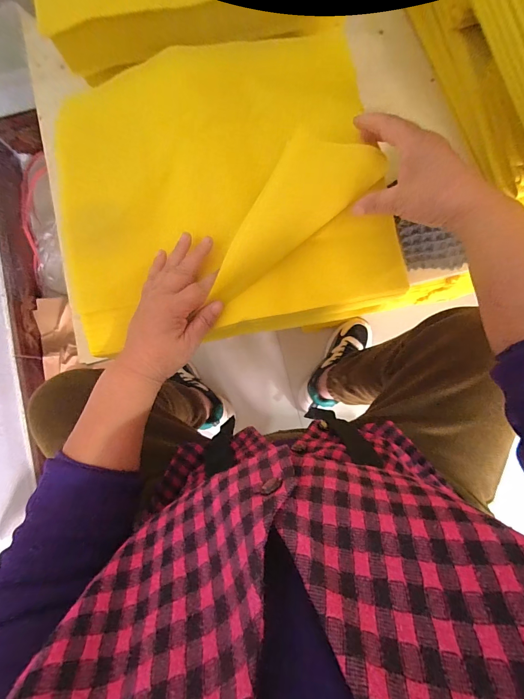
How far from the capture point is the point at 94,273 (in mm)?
360

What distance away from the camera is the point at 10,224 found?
0.833 m

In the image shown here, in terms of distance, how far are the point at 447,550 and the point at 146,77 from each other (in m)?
0.514

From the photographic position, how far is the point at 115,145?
36.6cm

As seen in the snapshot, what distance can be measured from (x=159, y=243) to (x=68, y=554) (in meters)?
0.304

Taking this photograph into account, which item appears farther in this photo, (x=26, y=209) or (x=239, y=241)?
(x=26, y=209)

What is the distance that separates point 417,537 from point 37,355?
900 mm

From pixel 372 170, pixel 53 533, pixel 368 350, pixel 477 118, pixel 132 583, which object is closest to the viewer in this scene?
pixel 132 583

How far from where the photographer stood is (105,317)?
351 millimetres

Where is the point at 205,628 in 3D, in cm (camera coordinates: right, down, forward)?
(-2.8, 14.0, 16.2)

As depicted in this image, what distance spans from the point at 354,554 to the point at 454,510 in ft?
0.206

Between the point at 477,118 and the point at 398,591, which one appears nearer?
the point at 398,591

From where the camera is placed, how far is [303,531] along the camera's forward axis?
0.579 ft

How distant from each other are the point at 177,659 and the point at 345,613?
82 mm

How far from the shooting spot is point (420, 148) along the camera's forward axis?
277mm

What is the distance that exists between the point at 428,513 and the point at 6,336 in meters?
0.879

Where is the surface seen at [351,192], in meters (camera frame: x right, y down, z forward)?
(0.094, -0.165, 0.339)

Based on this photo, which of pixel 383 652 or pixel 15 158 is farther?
pixel 15 158

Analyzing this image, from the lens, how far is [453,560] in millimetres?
157

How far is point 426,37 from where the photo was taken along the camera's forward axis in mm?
453

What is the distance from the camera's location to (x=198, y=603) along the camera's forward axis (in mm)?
173

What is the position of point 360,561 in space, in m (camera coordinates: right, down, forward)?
(0.050, 0.108, 0.165)

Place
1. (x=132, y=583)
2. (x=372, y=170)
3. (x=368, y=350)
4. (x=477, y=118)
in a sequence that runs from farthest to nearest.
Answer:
(x=368, y=350) > (x=477, y=118) > (x=372, y=170) > (x=132, y=583)
